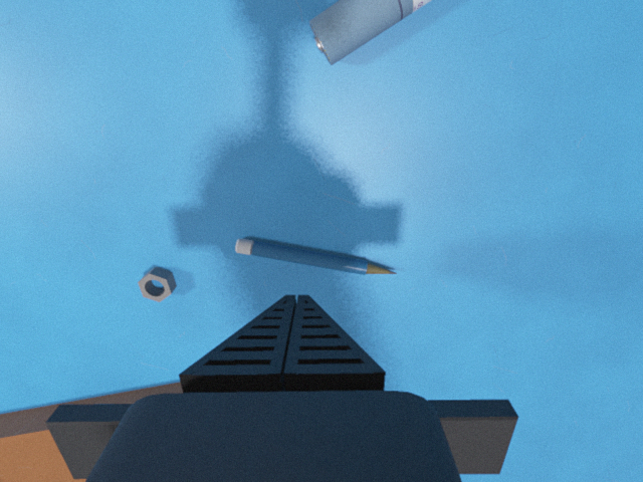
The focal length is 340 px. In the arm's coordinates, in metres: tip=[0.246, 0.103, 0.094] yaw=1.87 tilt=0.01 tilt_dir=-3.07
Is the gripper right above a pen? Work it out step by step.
Pen: at (307, 257)
Going straight down, the gripper lands at: (302, 258)
Error right in the image ≈ 0.003 m
Error up in the image ≈ 0.000 m
Image right, in the arm's axes = (cos(yaw), sin(yaw)) = (cos(1.87), sin(1.87)) = (-0.295, 0.956)
Image up, in the arm's axes = (-sin(yaw), cos(yaw)) = (-0.956, -0.295)
Move = error right × image right + error up × image up = 0.003 × (-0.295, 0.956) + 0.000 × (-0.956, -0.295) = (-0.001, 0.003) m
Target = tip + move = (0.246, 0.103) + (-0.001, 0.003) = (0.245, 0.106) m
Distance to move = √((-0.001)² + 0.003²) = 0.003 m
Lined up (within 0.02 m)? 0.003 < 0.02, so yes
